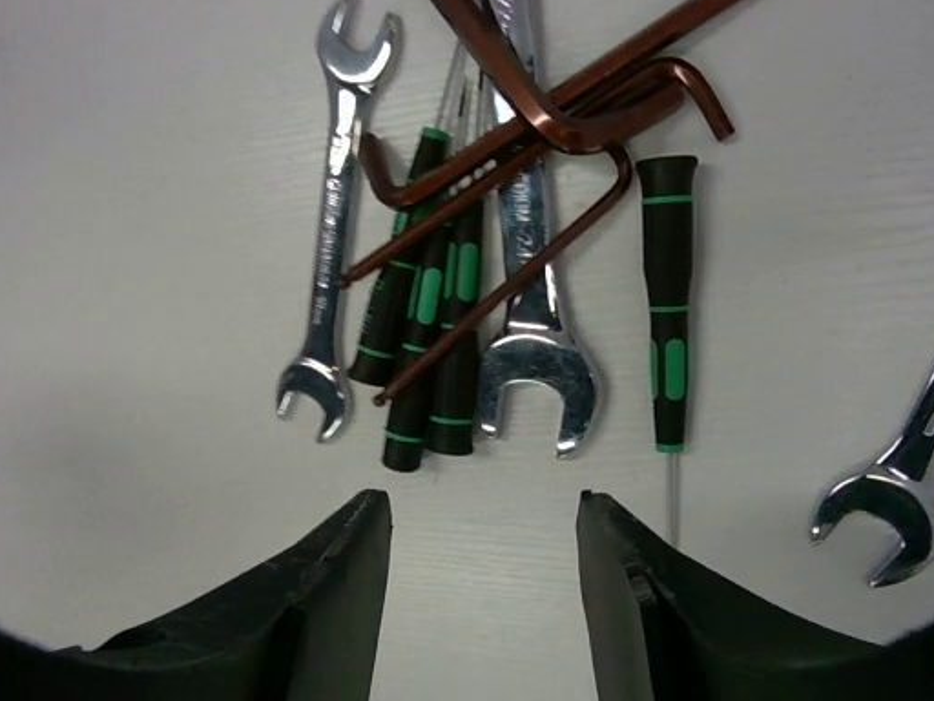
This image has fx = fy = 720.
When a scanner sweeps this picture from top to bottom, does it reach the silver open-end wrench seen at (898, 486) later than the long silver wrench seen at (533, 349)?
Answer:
yes
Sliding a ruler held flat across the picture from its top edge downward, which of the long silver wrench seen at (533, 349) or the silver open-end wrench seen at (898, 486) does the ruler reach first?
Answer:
the long silver wrench
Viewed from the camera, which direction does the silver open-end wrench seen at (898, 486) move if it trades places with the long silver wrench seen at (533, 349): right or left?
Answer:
left
